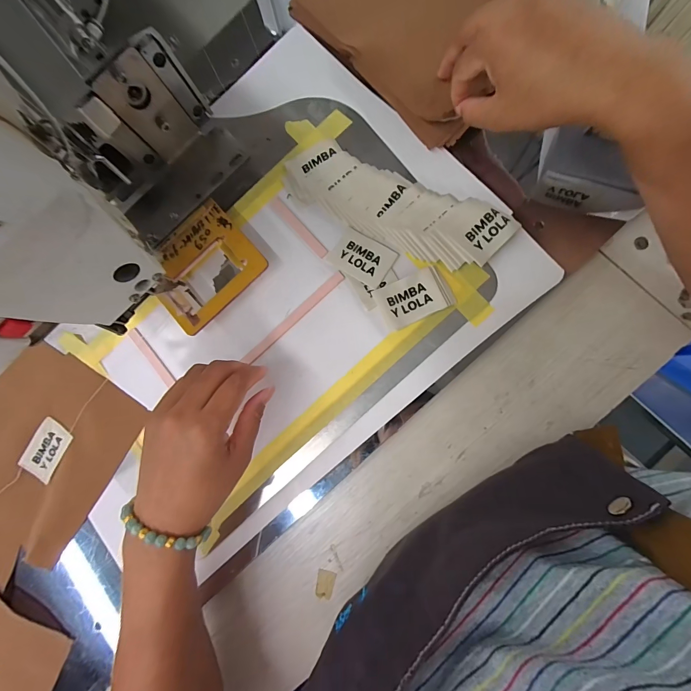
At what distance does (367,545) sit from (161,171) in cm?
42.1

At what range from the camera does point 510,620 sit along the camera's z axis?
18.1cm

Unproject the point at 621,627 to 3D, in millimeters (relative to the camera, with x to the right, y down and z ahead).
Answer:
(127, 130, 151)

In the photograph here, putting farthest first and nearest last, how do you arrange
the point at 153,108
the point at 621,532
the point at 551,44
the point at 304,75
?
the point at 304,75, the point at 153,108, the point at 551,44, the point at 621,532

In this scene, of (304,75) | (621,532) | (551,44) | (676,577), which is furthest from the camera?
(304,75)

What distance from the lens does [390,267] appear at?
316mm

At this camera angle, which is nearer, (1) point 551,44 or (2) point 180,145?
(1) point 551,44

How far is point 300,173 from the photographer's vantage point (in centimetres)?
33.4

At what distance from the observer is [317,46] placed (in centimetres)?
34.6

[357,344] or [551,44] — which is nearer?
[551,44]

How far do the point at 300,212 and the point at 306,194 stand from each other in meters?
0.019

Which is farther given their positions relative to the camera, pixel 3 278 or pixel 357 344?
pixel 357 344

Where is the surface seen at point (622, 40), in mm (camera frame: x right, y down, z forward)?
(164, -181, 195)

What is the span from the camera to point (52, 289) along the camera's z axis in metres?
0.208

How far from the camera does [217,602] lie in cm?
33.1

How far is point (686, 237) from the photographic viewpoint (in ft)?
0.780

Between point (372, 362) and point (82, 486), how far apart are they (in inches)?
12.98

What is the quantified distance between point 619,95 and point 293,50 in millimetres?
313

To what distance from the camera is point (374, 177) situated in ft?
1.044

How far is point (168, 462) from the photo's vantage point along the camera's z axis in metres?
0.223

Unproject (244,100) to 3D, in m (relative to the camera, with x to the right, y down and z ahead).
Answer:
(-0.107, -0.257, 0.346)

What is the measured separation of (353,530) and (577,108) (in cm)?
37.8

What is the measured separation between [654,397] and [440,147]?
496mm
